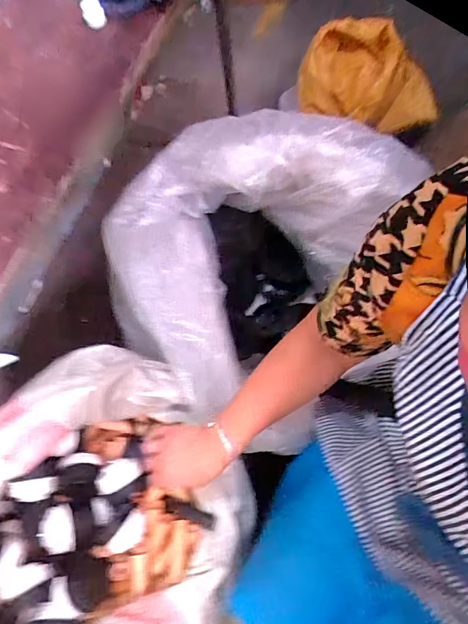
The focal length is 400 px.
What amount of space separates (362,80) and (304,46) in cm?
68.8

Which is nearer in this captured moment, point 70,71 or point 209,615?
point 209,615

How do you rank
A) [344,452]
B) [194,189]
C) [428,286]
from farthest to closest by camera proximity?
1. [194,189]
2. [344,452]
3. [428,286]

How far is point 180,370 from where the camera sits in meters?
0.624

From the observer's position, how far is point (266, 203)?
82.0 centimetres

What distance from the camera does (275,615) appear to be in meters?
0.490

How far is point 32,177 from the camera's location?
2.456ft

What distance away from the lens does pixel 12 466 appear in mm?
566

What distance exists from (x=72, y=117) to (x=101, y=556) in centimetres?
87.1

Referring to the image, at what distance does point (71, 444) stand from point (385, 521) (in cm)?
48.6

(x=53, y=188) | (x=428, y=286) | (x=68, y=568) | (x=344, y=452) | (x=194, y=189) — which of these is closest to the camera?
(x=428, y=286)

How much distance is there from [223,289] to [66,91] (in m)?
0.529

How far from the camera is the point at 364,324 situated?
0.375 m

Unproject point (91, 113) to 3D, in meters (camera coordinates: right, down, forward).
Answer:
(-0.319, -0.444, 0.886)

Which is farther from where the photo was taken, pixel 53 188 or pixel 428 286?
pixel 53 188

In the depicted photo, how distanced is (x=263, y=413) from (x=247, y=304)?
1.792 feet

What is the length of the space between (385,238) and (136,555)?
0.601 m

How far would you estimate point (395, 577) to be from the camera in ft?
1.494

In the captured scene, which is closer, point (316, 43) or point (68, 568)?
point (68, 568)

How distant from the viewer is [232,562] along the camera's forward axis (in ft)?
1.828

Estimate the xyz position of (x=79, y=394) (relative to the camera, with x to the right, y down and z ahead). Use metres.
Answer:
(-0.229, 0.123, 0.589)

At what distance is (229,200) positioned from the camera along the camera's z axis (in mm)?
841

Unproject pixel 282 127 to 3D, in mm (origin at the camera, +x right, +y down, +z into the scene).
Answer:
(93, -350, 751)
